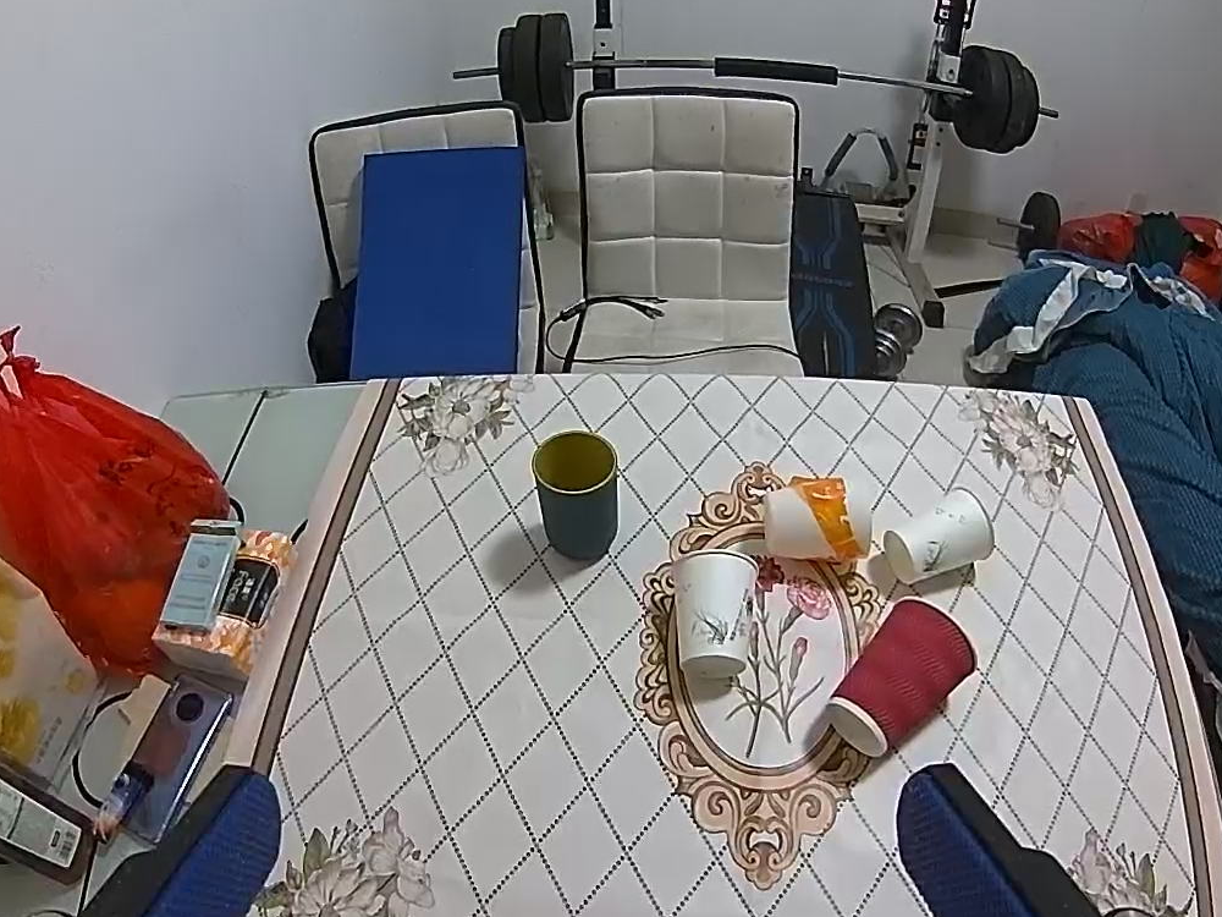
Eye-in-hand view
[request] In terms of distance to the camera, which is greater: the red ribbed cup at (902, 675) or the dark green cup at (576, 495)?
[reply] The dark green cup.
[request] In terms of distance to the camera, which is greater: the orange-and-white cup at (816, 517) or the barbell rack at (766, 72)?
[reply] The barbell rack.
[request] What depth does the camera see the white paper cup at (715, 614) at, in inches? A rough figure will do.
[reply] ~22 inches.
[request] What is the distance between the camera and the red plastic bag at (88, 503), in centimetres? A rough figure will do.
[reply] ~56 centimetres.
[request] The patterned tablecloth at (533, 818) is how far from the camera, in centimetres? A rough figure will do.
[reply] ~54 centimetres.
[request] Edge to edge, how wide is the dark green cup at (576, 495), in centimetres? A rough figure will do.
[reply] ~6 centimetres.
